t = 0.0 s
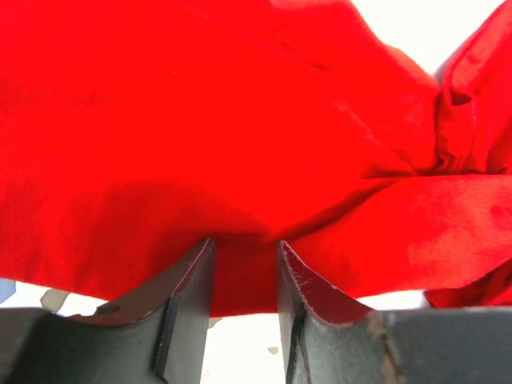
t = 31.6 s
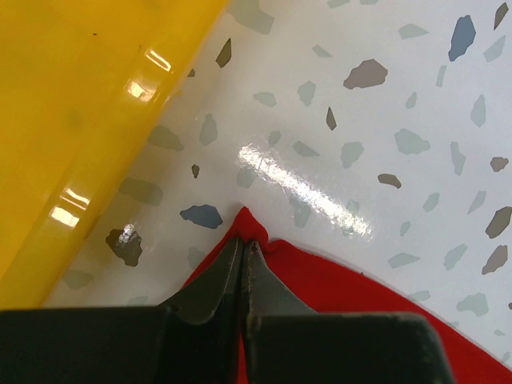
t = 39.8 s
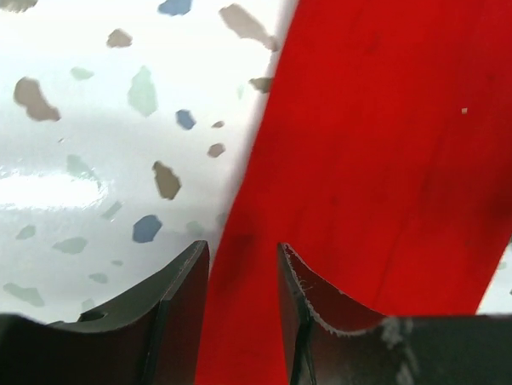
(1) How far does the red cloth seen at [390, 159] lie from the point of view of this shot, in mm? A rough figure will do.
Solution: Depth: 190 millimeters.
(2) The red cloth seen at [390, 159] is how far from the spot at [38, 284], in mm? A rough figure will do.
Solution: Around 194 millimeters.
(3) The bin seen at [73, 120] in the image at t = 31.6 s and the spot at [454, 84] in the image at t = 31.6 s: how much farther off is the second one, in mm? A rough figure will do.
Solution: By about 26 millimeters.
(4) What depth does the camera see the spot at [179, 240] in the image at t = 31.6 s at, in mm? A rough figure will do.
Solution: Its depth is about 149 millimeters.
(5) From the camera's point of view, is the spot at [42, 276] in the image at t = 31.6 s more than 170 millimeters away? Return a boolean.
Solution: false
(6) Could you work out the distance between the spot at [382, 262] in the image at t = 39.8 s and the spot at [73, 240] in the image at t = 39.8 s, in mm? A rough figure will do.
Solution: Just about 175 millimeters.
